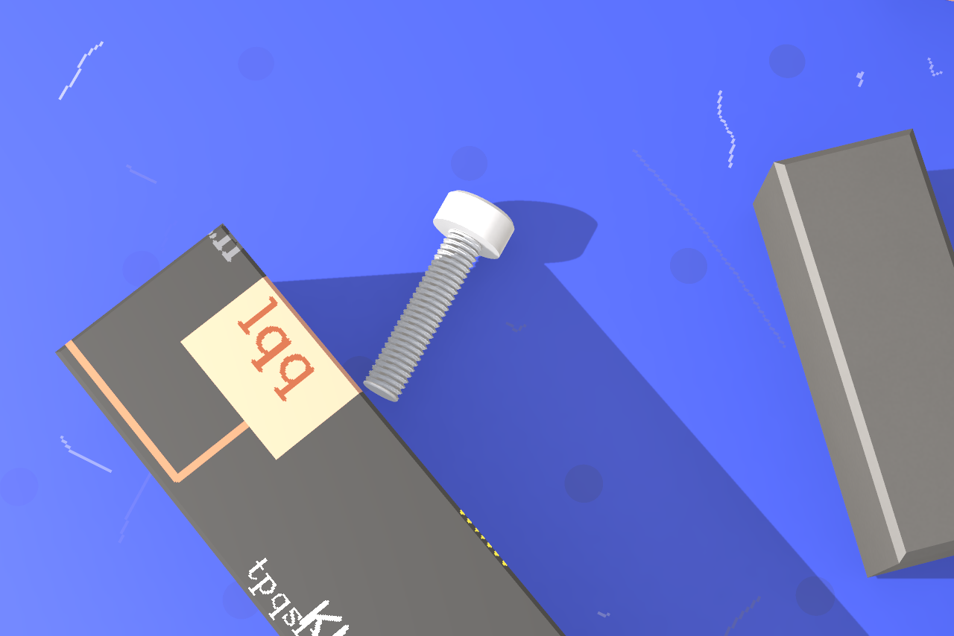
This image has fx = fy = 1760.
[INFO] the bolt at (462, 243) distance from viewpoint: 35 centimeters
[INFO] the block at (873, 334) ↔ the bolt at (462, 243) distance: 8 centimeters
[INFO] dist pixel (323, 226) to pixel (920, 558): 13 centimeters
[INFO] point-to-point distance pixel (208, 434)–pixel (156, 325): 2 centimeters
